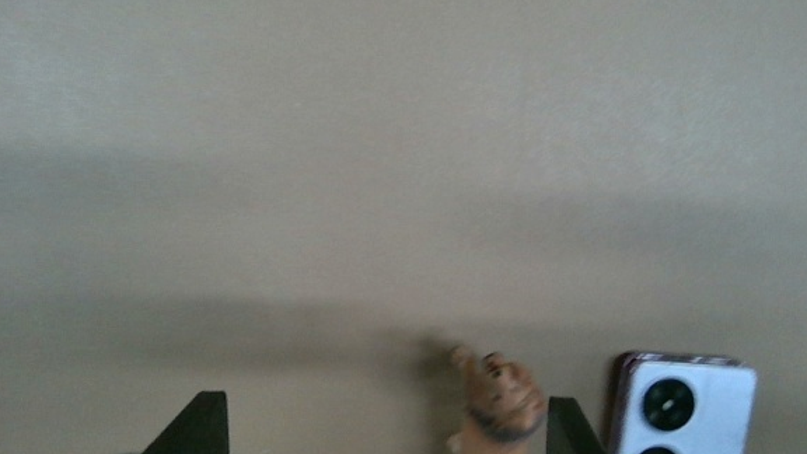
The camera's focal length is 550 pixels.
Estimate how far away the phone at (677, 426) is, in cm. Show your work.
Physical size ≈ 7.8 cm
Edge pixels: (612, 415), (746, 438)
Size in pixels = √((746 - 612)² + (438 - 415)²) = 136 px
Depth = focal length × physical size / size in pixels = 550 × 7.8 / 136 = 31.5 cm
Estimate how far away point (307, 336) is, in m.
0.282
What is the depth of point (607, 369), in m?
0.301
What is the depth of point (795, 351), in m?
0.311
